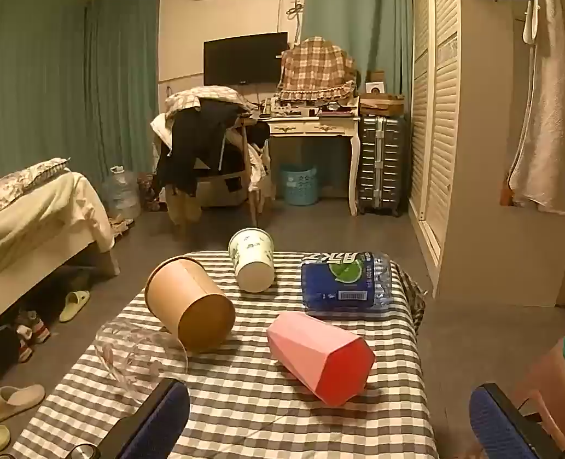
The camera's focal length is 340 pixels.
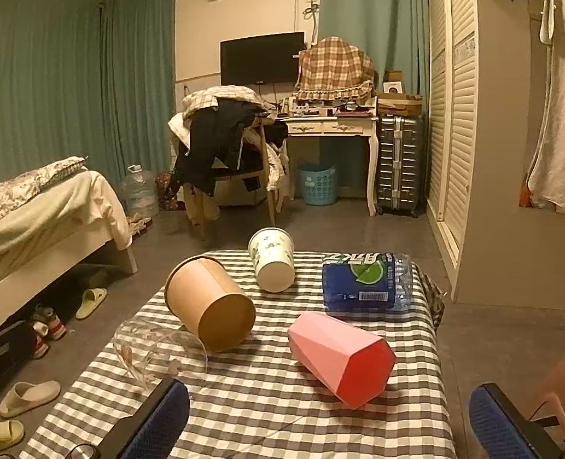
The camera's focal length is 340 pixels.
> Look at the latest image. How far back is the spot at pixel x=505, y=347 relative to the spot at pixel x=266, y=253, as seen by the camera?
0.479m.
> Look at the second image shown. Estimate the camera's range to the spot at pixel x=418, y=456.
0.199m.
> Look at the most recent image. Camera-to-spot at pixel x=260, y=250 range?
0.483m.
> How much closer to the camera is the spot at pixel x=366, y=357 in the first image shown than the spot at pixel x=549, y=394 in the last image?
0.079m.
